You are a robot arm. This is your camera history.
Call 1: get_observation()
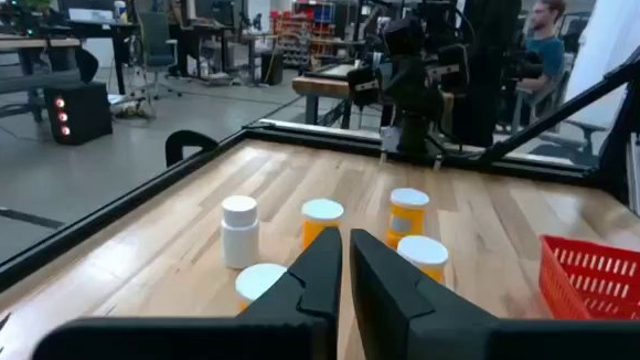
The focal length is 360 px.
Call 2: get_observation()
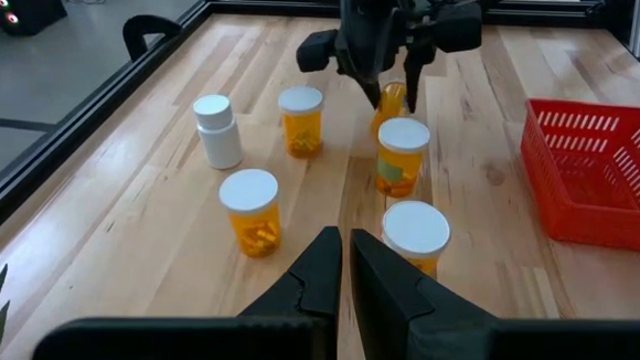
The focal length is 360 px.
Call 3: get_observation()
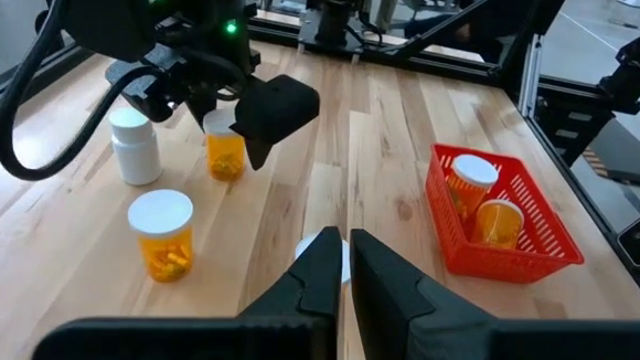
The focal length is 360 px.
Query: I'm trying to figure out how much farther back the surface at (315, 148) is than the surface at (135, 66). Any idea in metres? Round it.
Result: 0.2 m.
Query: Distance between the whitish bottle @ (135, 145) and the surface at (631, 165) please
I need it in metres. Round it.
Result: 3.1 m.
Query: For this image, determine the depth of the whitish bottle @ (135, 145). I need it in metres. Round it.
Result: 0.3 m.
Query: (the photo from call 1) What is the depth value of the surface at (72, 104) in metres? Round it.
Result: 3.1 m.
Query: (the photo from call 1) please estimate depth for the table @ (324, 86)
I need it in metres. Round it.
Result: 1.8 m.
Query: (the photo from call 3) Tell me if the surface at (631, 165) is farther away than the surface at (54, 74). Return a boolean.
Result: True
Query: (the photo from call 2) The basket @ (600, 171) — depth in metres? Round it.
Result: 0.4 m.
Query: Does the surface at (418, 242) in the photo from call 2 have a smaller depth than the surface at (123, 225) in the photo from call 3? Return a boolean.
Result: True
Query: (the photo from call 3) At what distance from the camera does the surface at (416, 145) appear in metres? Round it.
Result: 0.5 m.
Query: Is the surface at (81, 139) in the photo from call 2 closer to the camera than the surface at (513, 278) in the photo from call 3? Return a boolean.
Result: False
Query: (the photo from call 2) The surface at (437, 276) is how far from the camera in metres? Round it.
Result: 0.3 m.
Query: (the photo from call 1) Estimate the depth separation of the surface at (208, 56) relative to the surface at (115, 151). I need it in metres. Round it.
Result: 1.7 m.
